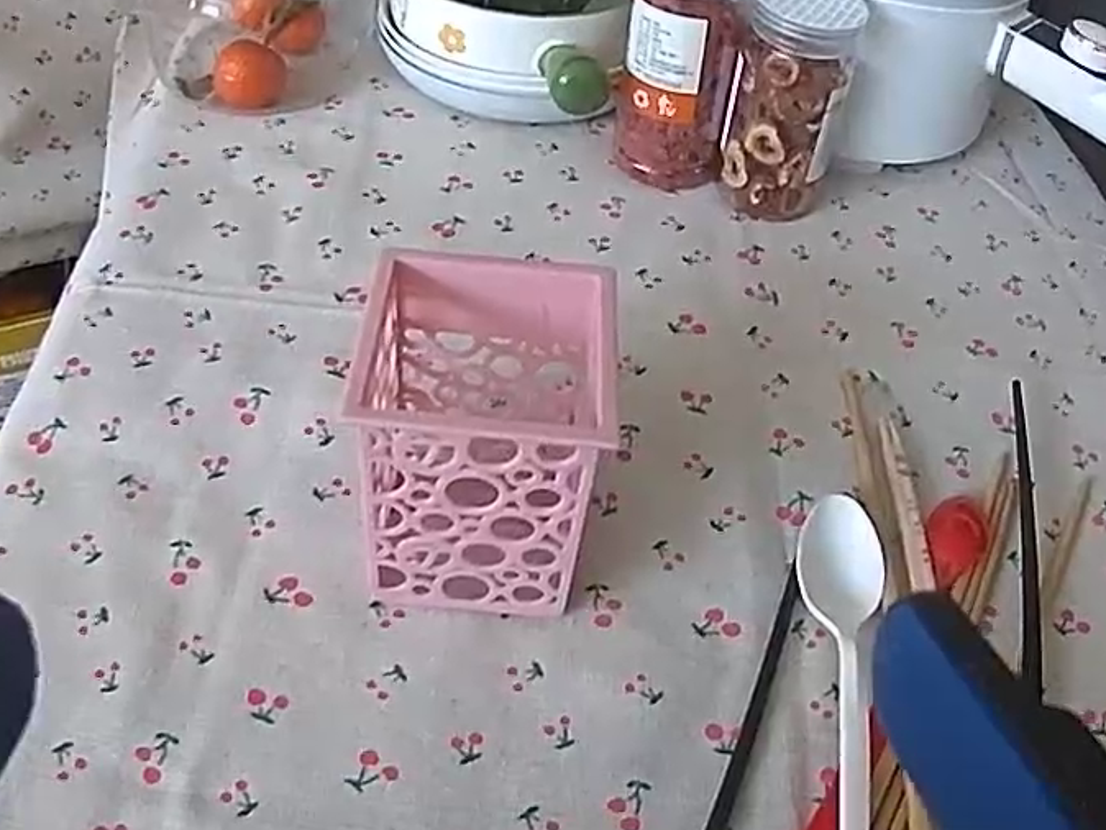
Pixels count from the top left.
- the white plastic spoon located at (836, 556) ↔ the pink perforated holder located at (479, 378) distance (inches): 6
- true width of the pink perforated holder (inches): 3
- length of the pink perforated holder (inches): 5
- the white plastic spoon depth (inches): 14
- the pink perforated holder z distance from camera (inches): 14
